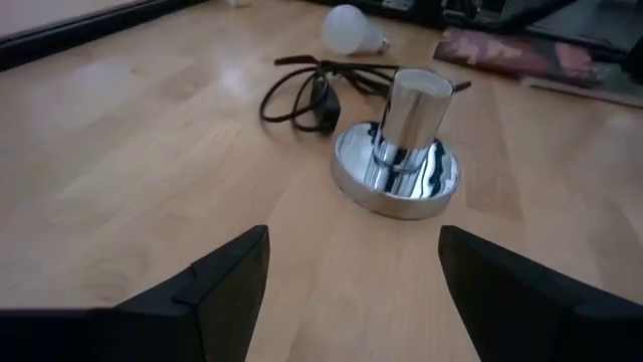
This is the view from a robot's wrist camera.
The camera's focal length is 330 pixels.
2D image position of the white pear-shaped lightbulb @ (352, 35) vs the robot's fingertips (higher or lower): higher
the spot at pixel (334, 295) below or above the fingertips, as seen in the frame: below
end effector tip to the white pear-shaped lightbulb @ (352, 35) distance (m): 0.371
